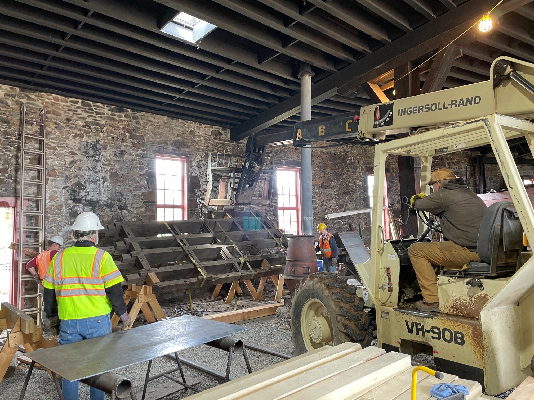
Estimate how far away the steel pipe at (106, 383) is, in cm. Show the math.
Endpoints: (84, 378), (125, 397)
Physical size ≈ 27.1 cm
Size in the image = sqrt((125 - 84)^2 + (397 - 378)^2) = 45 px
Focal length ≈ 380 px
Depth = focal length * physical size / size in the image = 380 * 27.1 / 45 = 228.8 cm
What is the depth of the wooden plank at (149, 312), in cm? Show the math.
Endpoints: (143, 302), (151, 322)
Physical size ≈ 35.9 cm
Size in the image = sqrt((151 - 143)^2 + (322 - 302)^2) = 22 px
Depth = focal length * physical size / size in the image = 380 * 35.9 / 22 = 620.1 cm
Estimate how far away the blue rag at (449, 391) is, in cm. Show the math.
Endpoints: (429, 393), (467, 387)
Physical size ≈ 14.6 cm
Size in the image = sqrt((467 - 429)^2 + (393 - 387)^2) = 38 px
Depth = focal length * physical size / size in the image = 380 * 14.6 / 38 = 146.0 cm
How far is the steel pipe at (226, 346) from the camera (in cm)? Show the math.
Endpoints: (208, 342), (241, 352)
Physical size ≈ 29.0 cm
Size in the image = sqrt((241 - 208)^2 + (352 - 342)^2) = 34 px
Depth = focal length * physical size / size in the image = 380 * 29.0 / 34 = 324.1 cm
